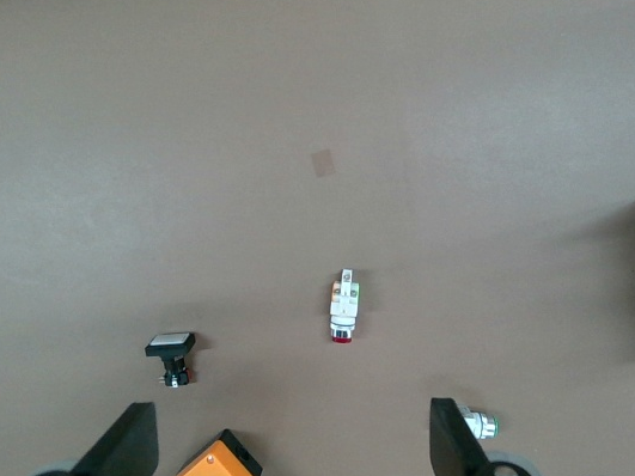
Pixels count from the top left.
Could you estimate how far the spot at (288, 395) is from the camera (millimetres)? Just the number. 562
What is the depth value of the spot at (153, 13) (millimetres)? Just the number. 548
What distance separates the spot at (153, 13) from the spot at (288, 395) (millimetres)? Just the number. 484
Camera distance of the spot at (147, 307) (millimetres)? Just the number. 569
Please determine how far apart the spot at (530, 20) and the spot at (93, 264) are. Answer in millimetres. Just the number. 589
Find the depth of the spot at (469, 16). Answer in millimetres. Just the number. 522
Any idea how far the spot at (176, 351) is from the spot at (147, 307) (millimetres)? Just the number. 74
